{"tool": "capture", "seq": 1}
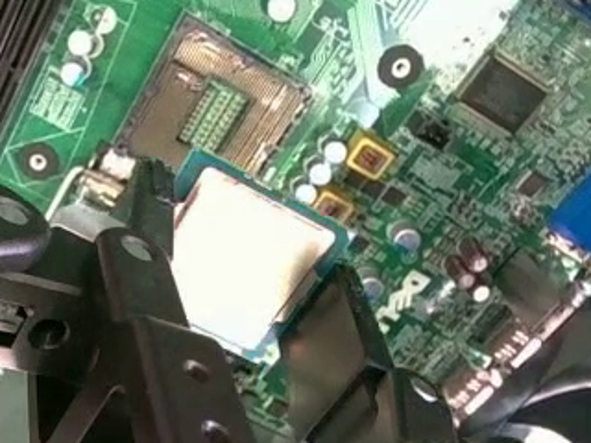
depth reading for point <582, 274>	244 mm.
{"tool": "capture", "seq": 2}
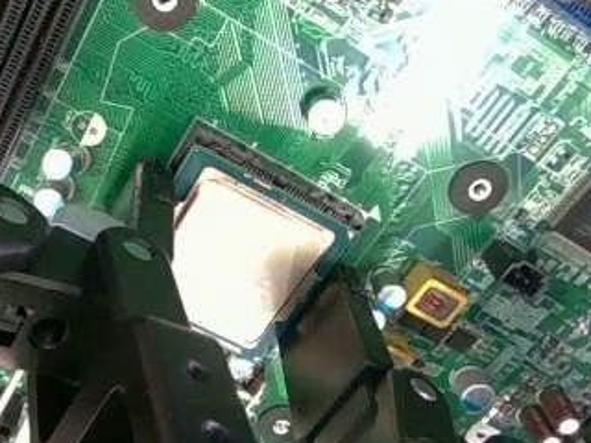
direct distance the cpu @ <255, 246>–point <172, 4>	49 mm.
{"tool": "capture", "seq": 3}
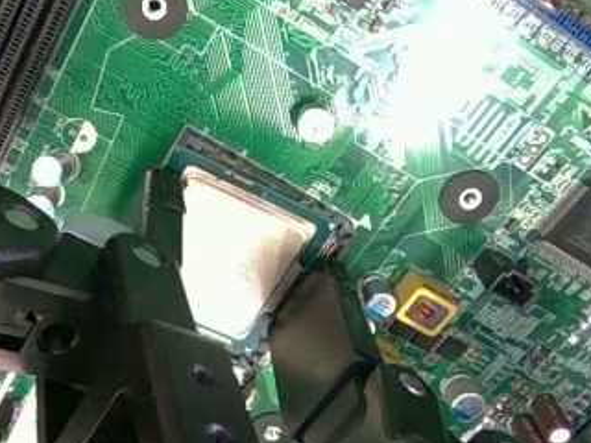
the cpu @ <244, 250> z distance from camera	156 mm.
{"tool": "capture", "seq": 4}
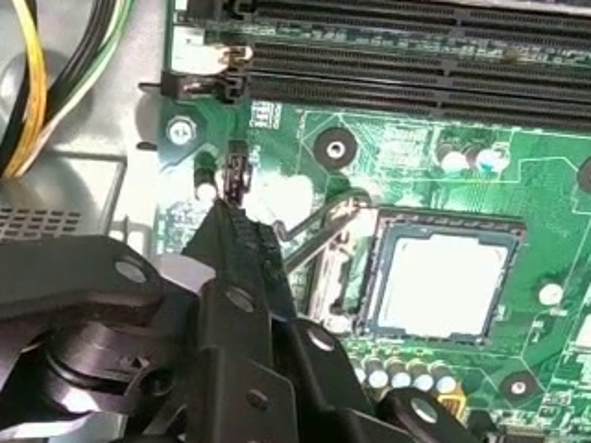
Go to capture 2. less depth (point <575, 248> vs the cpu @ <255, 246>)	The cpu @ <255, 246>.
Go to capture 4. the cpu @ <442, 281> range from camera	227 mm.
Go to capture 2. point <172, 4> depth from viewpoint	138 mm.
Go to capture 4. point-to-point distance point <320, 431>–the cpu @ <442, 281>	129 mm.
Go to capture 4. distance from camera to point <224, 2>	177 mm.
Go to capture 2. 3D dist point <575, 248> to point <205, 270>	82 mm.
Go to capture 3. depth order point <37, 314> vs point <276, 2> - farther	Point <276, 2>.
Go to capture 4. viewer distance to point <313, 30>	196 mm.
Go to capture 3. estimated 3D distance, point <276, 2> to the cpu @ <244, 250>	49 mm.
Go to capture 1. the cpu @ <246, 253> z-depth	147 mm.
